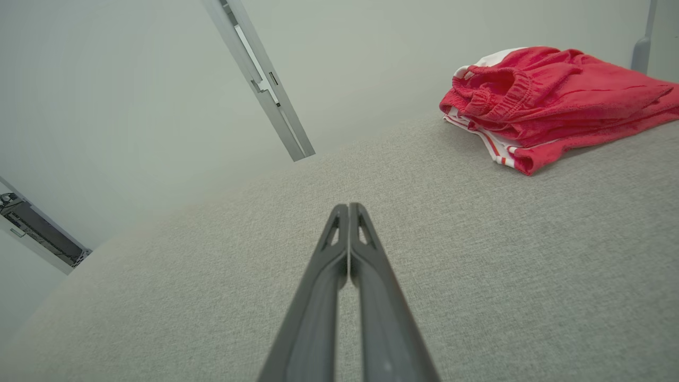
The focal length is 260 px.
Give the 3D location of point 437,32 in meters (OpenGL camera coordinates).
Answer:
(0.247, 0.390, -0.635)

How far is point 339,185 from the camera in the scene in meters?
0.350

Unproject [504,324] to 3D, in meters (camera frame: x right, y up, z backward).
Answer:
(0.107, -0.085, -0.164)

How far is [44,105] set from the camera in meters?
0.723

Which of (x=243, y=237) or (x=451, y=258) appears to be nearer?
(x=451, y=258)

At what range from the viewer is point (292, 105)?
0.739 meters

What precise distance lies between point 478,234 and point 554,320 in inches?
3.00

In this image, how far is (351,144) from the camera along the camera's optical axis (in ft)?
1.529

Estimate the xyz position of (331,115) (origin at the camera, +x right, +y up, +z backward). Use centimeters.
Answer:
(-1.8, 21.4, -75.4)

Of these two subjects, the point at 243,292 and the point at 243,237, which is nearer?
the point at 243,292

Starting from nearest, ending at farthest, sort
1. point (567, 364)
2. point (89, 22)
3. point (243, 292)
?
point (567, 364), point (243, 292), point (89, 22)

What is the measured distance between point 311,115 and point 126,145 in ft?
1.915

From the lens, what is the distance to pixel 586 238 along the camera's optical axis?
0.596ft

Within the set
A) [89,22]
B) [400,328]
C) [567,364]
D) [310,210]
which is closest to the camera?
[400,328]

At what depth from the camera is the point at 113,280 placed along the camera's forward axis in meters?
0.394

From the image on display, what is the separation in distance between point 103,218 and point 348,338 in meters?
1.166

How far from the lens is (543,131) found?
0.824 ft

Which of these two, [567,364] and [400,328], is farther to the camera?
[567,364]

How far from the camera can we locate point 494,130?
0.274m

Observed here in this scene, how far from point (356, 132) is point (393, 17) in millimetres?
301

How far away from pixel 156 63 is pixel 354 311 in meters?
0.799

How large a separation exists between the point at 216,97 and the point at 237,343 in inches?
26.75

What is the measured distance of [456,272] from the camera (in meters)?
0.200
